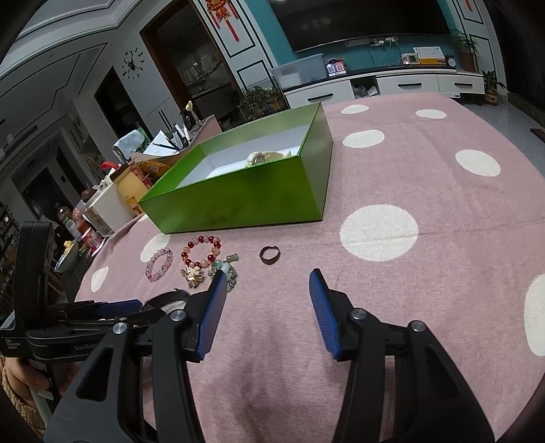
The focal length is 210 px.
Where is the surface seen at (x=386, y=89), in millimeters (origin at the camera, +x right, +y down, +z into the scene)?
(985, -1118, 1310)

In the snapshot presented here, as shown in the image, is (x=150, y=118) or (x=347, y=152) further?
(x=150, y=118)

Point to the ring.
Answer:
(270, 254)

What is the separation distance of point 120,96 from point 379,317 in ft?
15.380

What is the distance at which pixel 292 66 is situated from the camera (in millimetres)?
1446

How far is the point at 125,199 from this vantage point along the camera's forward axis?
44.5 cm

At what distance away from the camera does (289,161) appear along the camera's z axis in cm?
16.8

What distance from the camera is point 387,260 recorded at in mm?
143

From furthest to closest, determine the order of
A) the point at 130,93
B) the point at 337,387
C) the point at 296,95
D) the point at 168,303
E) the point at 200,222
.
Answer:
1. the point at 130,93
2. the point at 296,95
3. the point at 200,222
4. the point at 168,303
5. the point at 337,387

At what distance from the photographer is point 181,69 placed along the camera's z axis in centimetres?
321.2

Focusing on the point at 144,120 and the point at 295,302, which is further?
the point at 144,120

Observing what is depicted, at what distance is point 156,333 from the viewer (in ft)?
0.203

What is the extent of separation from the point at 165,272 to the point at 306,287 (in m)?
0.192

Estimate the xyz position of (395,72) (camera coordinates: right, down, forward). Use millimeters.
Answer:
(1047, -1231, 1170)

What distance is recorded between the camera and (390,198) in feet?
0.618

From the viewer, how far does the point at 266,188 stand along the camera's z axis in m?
0.197

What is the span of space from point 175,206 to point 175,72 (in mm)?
2981

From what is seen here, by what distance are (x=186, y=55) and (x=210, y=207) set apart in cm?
471.7
